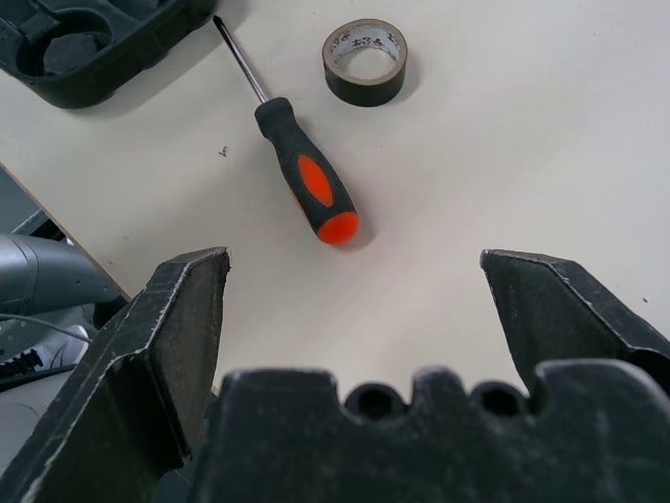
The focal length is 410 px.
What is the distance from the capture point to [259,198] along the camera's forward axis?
23.2 centimetres

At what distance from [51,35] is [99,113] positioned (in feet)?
0.21

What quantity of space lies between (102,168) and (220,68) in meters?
0.10

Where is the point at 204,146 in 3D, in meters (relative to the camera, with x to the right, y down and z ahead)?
(-0.076, -0.062, 0.248)

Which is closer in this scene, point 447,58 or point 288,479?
point 288,479

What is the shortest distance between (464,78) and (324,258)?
0.15 meters

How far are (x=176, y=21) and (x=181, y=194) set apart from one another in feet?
0.41

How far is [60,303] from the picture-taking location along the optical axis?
1.590 feet

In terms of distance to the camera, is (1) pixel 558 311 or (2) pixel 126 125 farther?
(2) pixel 126 125

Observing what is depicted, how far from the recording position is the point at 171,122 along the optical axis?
0.840ft

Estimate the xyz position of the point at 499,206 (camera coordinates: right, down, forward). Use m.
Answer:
(0.092, -0.024, 0.226)

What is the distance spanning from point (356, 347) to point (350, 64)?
0.576ft

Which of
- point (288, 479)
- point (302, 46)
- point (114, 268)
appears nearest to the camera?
point (288, 479)

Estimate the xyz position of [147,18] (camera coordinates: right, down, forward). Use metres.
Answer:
(-0.116, -0.147, 0.259)

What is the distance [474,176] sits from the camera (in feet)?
0.77

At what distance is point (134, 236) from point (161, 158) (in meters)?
0.05

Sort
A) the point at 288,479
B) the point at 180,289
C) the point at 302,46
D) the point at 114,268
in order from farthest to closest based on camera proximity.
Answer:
the point at 302,46, the point at 114,268, the point at 180,289, the point at 288,479

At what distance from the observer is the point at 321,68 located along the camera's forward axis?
0.27 metres

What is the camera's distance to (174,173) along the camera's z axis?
24.4 centimetres

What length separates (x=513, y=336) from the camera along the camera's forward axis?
91 millimetres

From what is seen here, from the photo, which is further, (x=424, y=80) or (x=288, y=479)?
(x=424, y=80)

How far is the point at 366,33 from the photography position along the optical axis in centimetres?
25.6

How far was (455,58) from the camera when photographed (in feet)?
0.87
